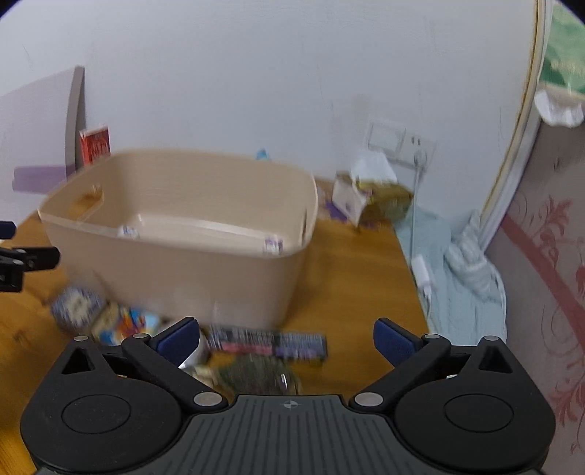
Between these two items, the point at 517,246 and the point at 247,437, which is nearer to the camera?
the point at 247,437

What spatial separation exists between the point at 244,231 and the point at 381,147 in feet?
1.28

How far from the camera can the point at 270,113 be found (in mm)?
554

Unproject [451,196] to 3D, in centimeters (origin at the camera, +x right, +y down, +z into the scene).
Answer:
(42.7, -16.3, 61.9)

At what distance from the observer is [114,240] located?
7.17 inches

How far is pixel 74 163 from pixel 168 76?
0.38 m

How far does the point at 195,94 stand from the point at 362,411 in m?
0.68

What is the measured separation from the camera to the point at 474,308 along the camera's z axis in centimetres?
45.4

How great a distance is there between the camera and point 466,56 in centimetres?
39.6

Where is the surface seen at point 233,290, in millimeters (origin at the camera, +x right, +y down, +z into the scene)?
(-44, 26, 214)

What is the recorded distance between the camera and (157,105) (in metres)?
0.55

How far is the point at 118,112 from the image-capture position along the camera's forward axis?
1.814ft

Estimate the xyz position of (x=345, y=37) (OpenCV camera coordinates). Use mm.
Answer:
(118, -464, 429)

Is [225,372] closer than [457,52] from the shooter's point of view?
Yes

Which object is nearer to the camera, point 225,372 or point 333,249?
point 225,372

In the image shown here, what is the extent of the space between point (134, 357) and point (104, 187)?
35.4cm

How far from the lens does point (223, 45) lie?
0.46 metres

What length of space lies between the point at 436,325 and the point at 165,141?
2.415 ft

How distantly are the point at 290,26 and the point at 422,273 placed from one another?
57.2 centimetres

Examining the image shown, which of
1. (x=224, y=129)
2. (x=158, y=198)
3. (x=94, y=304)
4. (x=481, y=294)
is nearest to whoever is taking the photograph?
(x=94, y=304)

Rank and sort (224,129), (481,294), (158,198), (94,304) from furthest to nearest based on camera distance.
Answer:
1. (224,129)
2. (481,294)
3. (158,198)
4. (94,304)

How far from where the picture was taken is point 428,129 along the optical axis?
20.83 inches

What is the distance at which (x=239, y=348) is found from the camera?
0.23 metres
